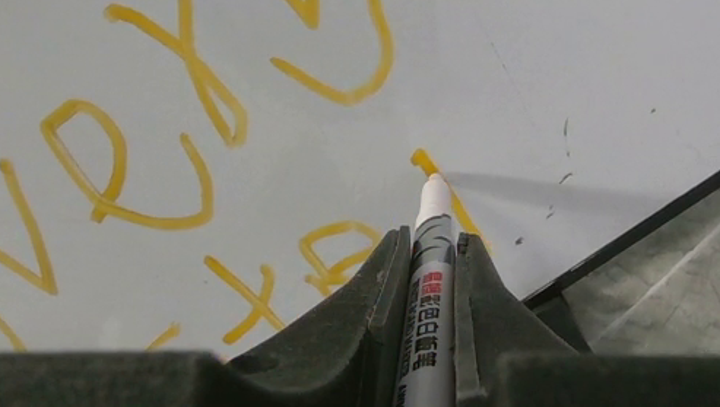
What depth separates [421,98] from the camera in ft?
0.577

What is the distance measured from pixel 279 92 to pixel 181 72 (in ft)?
0.083

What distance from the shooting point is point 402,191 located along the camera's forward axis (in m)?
0.192

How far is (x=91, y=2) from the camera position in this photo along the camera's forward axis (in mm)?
164

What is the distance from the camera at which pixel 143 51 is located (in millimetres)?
171

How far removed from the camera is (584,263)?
20.5 cm

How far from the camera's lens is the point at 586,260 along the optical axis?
20.5 centimetres

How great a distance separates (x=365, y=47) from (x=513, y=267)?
3.48 inches

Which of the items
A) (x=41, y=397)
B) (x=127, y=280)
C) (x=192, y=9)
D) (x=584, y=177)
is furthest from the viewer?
(x=127, y=280)

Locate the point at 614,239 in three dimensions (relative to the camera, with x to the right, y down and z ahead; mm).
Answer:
(84, 12, 201)

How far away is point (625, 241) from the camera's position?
0.660 ft

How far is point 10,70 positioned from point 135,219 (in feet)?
0.166

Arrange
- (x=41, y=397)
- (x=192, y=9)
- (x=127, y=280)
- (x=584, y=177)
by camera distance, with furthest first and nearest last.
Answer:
(x=127, y=280) → (x=584, y=177) → (x=192, y=9) → (x=41, y=397)

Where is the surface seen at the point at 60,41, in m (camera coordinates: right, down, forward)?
(-0.074, -0.041, 0.170)

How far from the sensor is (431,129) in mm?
181

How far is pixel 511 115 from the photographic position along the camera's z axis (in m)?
0.178

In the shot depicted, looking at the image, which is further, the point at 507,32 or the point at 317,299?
the point at 317,299

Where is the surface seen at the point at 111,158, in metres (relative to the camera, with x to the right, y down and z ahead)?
(-0.067, -0.013, 0.187)

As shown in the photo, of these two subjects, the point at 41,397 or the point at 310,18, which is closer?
the point at 41,397

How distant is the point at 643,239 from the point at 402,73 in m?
0.114

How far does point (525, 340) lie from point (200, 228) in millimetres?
135

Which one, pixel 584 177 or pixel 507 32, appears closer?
pixel 507 32

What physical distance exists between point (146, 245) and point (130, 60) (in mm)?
58
